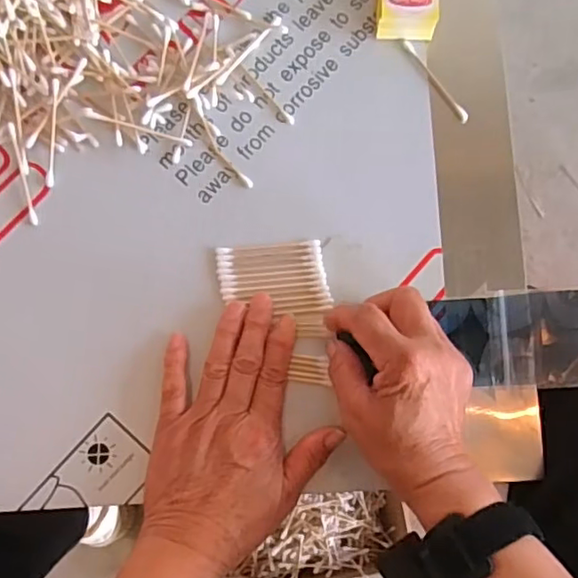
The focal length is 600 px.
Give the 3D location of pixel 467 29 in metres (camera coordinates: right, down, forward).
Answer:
(0.129, -0.186, 0.437)

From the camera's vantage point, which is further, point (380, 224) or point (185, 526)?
point (380, 224)

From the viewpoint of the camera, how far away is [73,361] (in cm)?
40.4

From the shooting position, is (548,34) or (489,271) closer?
(489,271)

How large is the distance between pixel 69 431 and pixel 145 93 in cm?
23.5

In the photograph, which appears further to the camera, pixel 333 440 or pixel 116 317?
pixel 116 317

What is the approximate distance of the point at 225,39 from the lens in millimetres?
440

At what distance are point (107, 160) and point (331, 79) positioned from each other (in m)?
0.169

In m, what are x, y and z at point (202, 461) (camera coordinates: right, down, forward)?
(-0.053, 0.105, 0.358)

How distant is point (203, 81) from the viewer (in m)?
0.429

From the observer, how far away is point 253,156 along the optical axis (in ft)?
1.403

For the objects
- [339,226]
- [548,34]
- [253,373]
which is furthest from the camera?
[548,34]

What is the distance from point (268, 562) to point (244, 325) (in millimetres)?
484

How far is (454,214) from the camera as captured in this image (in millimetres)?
416

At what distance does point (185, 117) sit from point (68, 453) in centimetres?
24.2

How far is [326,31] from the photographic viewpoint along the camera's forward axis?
0.445 metres

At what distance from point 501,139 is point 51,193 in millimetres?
318

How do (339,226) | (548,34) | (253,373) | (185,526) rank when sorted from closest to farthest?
1. (185,526)
2. (253,373)
3. (339,226)
4. (548,34)

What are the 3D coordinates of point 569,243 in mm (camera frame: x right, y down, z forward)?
(417, -68, 873)

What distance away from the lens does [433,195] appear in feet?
1.379

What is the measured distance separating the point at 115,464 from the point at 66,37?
29.3 centimetres

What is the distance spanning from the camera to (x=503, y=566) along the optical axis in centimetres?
29.2

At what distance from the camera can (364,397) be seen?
0.342 m
